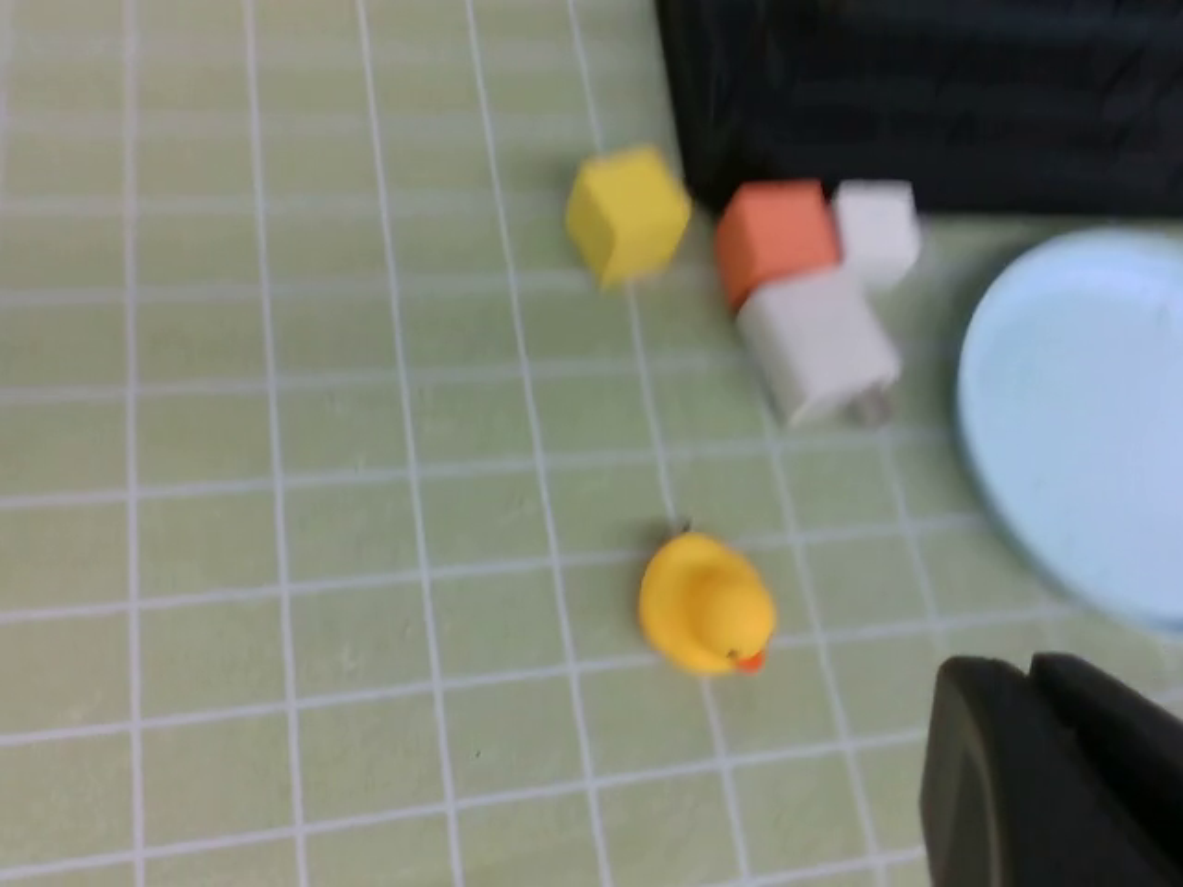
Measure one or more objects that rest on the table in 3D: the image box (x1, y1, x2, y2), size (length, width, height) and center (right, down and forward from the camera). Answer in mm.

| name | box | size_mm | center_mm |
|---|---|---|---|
| yellow rubber duck | [640, 530, 776, 674] | [46, 42, 39] | [39, 56, 391] |
| yellow block | [566, 146, 691, 286] | [41, 39, 36] | [13, -90, 455] |
| white block | [738, 268, 902, 425] | [55, 46, 28] | [89, -36, 452] |
| orange block | [715, 181, 839, 310] | [41, 40, 35] | [74, -79, 465] |
| white block | [832, 181, 922, 292] | [41, 35, 27] | [117, -86, 482] |

